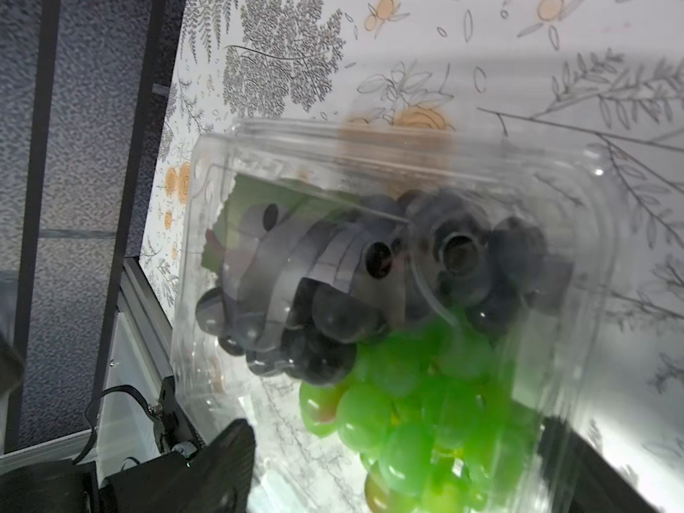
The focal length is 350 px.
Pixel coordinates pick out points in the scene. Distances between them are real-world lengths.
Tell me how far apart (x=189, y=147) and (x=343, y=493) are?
0.315 meters

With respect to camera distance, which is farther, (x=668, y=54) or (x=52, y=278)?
(x=52, y=278)

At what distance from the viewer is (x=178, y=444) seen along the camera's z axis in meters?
0.345

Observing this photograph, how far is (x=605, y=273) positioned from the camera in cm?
10.8

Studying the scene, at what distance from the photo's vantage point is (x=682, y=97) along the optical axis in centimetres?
9.2

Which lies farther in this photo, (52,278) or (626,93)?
(52,278)

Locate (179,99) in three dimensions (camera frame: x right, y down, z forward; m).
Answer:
(-0.167, -0.155, 0.389)

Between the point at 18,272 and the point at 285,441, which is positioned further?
the point at 18,272

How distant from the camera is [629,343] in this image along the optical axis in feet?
0.341

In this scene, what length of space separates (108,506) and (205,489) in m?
0.274

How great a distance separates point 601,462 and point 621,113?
9.9cm

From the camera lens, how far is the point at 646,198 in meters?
0.099

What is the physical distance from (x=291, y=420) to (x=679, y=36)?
25.7cm

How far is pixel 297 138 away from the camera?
23.7 cm

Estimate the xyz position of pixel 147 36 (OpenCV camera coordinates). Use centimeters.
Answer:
(-22.0, -23.8, 43.0)

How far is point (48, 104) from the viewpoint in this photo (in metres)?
0.412

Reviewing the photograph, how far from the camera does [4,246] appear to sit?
1.469 ft
